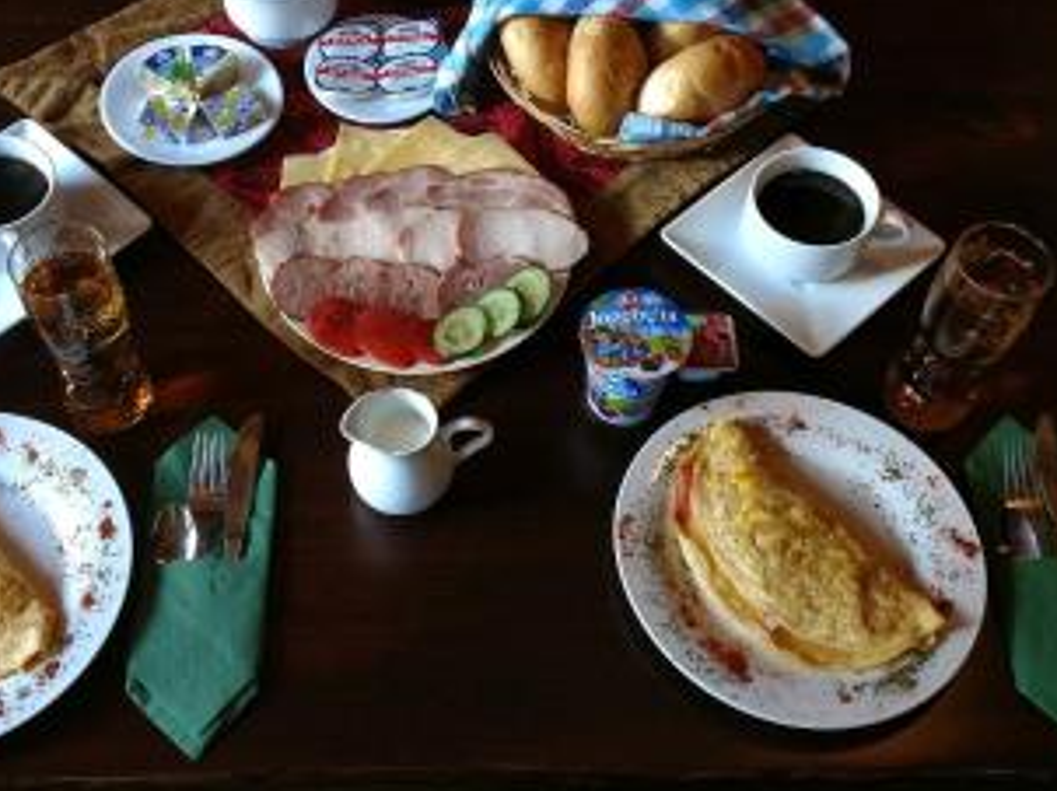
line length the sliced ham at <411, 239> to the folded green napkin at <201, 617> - 0.3 meters
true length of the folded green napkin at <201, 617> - 0.2 meters
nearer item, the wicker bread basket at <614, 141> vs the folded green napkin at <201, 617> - the folded green napkin
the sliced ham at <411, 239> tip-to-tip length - 0.2 meters
